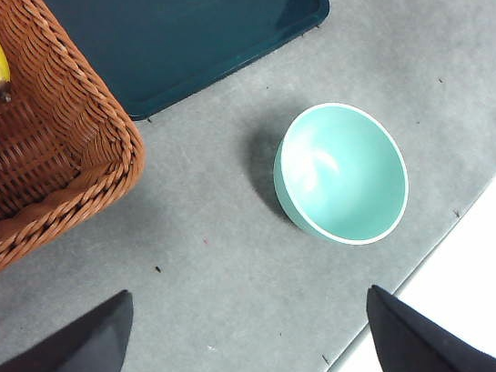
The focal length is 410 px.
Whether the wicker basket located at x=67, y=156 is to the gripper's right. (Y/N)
N

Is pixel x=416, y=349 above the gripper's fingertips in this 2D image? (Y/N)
N.

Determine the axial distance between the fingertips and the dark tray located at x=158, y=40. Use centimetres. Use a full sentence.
The along-axis distance from the fingertips to the dark tray located at x=158, y=40 works out to 27.8 cm.

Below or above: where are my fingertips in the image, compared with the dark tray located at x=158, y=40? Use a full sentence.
The fingertips appear below the dark tray located at x=158, y=40 in the image.

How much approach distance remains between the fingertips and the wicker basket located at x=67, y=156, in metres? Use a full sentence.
The remaining forward travel before the fingers are even with the wicker basket located at x=67, y=156 is 0.188 m.

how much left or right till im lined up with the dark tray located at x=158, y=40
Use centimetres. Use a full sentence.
The lateral move that lines the hand up with the dark tray located at x=158, y=40 is 8.1 cm to the left.

